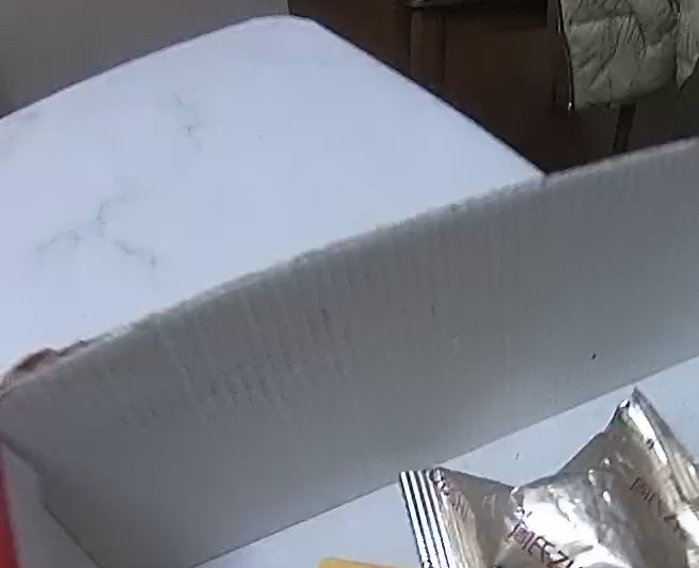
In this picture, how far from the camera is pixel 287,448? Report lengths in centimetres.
23.5 centimetres
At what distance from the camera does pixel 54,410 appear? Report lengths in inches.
7.4 inches
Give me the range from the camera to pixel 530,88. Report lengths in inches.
69.4 inches
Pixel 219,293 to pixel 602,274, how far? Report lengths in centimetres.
11.8 centimetres
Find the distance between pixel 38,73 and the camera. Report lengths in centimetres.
113.3 centimetres
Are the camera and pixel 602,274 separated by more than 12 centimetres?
yes
